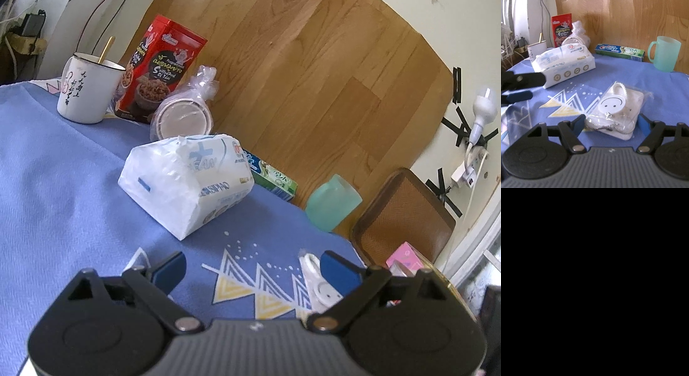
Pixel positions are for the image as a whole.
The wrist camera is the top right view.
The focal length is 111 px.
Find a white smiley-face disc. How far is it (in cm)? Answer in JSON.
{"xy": [618, 109], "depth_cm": 13.3}
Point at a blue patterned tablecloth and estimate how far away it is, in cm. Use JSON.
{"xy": [666, 90], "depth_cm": 22.2}
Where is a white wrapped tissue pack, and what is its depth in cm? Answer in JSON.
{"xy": [563, 63], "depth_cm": 23.5}
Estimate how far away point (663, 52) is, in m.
0.288
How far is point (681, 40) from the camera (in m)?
0.319
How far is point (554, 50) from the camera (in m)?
0.232
